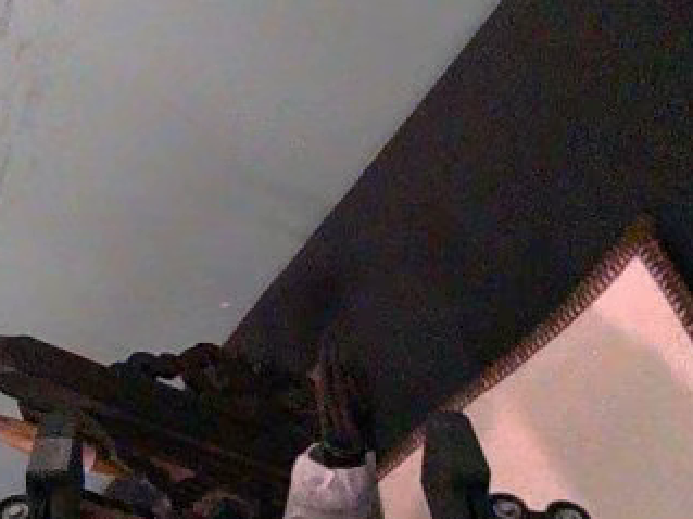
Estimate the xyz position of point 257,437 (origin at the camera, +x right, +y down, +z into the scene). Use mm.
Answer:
(-30, 59, 290)

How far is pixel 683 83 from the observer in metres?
0.253

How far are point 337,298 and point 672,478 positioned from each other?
19.7 cm

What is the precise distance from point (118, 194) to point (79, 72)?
72 millimetres

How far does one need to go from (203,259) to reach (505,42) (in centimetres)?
19.7

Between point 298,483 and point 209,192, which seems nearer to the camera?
point 298,483

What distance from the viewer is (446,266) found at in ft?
1.068

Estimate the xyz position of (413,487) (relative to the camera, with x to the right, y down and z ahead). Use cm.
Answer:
(2.1, 7.4, 29.3)

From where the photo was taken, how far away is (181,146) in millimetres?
400

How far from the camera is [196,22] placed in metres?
0.356

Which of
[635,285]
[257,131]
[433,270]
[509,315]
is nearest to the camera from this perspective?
[635,285]

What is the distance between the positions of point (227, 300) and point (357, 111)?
0.460ft

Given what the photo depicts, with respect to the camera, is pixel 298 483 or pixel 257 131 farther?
pixel 257 131

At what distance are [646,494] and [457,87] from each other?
0.192m

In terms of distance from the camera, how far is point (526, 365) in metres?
0.264

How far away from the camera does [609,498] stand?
225mm

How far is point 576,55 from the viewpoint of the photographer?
11.77 inches

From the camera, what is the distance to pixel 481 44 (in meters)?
0.357

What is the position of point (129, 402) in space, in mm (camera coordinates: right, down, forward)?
(-68, 45, 265)

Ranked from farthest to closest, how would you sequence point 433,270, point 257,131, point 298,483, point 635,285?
point 257,131, point 433,270, point 635,285, point 298,483

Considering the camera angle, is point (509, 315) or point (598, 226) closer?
point (598, 226)

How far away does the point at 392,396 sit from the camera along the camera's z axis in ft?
1.070

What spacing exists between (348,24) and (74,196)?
0.162 m
